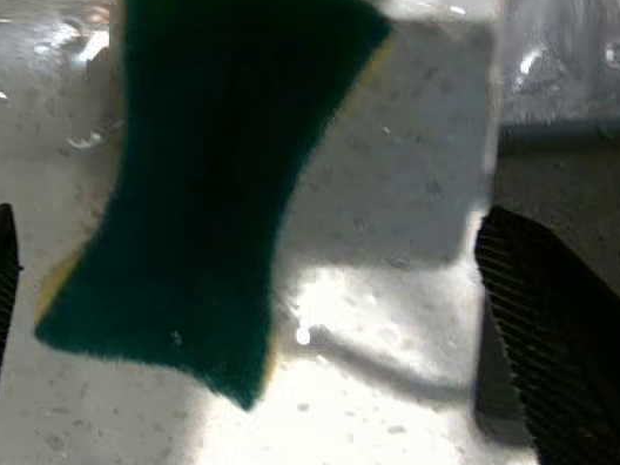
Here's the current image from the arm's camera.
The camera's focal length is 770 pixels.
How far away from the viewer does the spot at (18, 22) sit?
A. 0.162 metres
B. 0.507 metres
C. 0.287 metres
A.
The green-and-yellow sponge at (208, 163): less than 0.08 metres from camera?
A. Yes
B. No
B.
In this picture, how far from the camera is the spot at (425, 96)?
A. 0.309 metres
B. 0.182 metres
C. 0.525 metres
B.
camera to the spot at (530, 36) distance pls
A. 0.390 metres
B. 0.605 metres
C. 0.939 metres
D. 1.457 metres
A.
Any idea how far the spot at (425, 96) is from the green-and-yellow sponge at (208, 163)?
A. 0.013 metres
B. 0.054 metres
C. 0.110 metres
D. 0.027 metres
B.
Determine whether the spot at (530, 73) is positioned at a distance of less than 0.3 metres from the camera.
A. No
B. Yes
A.
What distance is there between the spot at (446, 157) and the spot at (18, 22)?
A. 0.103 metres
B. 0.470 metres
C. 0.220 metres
A.
